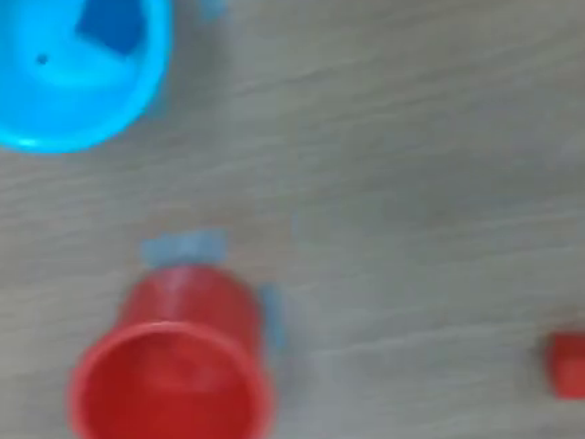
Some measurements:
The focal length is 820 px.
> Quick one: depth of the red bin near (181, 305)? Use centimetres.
38.7
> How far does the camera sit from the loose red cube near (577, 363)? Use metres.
0.430
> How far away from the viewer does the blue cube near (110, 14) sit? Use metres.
0.347
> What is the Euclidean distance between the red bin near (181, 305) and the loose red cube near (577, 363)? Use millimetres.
206
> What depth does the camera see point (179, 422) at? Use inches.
17.4
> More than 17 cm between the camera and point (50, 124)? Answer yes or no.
yes
